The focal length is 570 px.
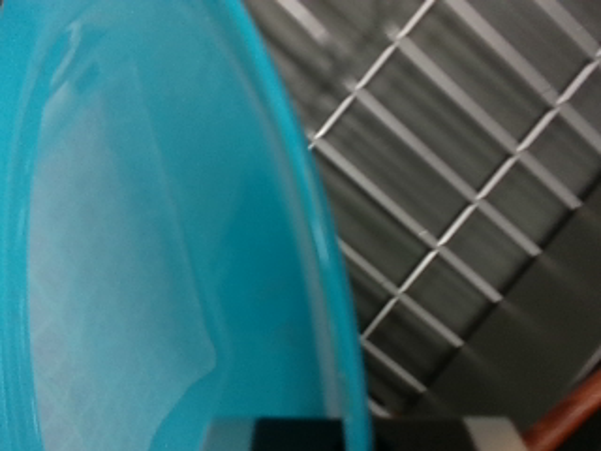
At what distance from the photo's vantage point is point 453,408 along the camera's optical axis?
26.3 centimetres

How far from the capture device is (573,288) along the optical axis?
24.9 cm

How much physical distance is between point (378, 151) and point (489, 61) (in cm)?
7.3

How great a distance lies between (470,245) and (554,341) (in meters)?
0.082

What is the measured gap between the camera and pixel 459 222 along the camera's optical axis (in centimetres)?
30.0

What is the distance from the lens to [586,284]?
0.792 ft

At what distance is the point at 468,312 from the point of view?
12.14 inches

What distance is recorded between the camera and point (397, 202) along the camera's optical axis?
0.302 metres

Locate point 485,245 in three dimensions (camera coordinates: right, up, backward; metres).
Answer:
(0.092, -0.011, -0.304)

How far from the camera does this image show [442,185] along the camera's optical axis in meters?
0.302

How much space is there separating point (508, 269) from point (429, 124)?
0.285ft

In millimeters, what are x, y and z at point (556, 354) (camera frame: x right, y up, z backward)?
(95, -50, -222)

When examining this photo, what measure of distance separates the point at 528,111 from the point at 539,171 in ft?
0.105

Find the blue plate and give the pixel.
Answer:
[151, 245]

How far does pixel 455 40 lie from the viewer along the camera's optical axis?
29.6 centimetres
